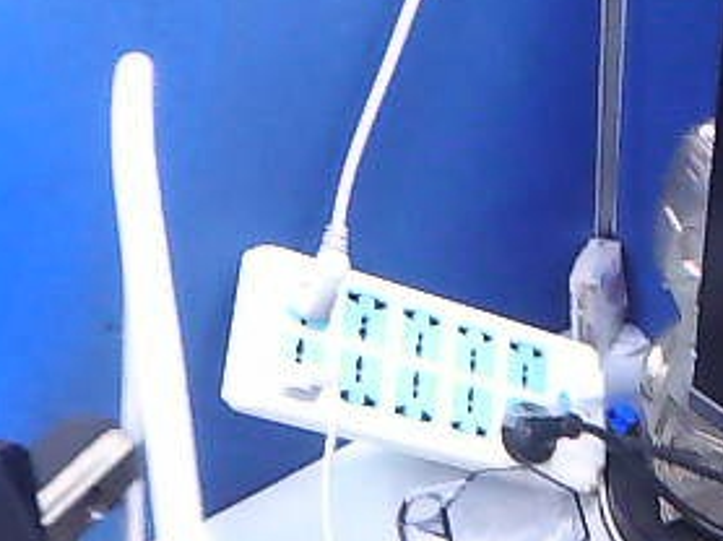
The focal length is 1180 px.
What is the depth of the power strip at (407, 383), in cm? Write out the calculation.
Physical size ≈ 10.0 cm
Edge pixels: (391, 446), (432, 296)
Size in pixels = √((432 - 391)² + (446 - 296)²) = 156 px
Distance from the camera = focal length · physical size / size in pixels = 1180 · 10.0 / 156 = 75.6 cm
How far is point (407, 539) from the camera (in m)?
0.697
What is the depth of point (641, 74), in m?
0.798
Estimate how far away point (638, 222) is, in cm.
86.4
